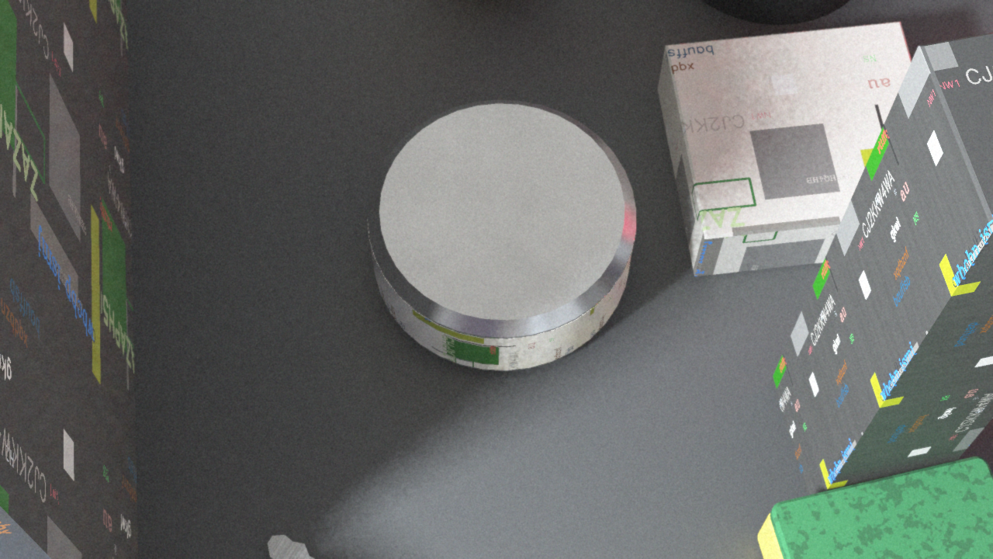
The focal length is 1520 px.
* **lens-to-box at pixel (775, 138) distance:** 50 cm
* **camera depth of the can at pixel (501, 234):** 47 cm
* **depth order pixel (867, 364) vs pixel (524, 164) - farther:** Pixel (524, 164)
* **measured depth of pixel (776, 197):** 49 cm
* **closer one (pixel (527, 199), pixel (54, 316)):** Pixel (54, 316)
